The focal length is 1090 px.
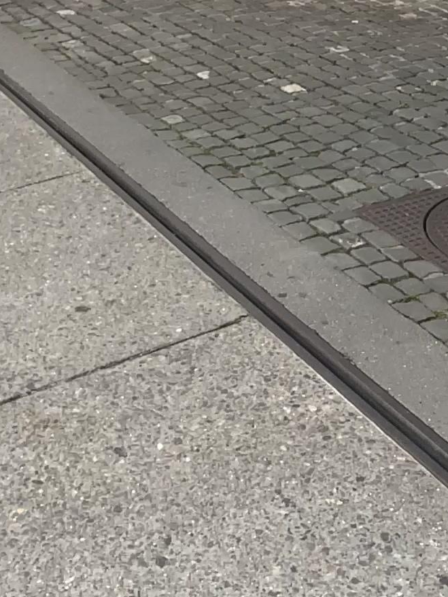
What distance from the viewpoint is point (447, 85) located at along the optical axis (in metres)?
4.60

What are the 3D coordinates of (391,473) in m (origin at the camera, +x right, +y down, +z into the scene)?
(0.36, 0.37, 2.41)

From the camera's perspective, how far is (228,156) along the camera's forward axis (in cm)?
387

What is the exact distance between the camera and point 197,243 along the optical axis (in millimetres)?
3315

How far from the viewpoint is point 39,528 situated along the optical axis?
7.51ft

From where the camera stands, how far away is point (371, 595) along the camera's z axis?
2.12m

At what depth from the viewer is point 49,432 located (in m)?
2.56

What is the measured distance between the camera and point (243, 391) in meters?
2.67

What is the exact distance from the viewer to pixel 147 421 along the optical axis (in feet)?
8.47

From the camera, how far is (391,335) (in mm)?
2880

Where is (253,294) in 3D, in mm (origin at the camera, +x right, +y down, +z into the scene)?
(83, -13, 3061)

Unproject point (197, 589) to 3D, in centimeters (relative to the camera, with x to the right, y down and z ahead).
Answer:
(-5, 54, 214)
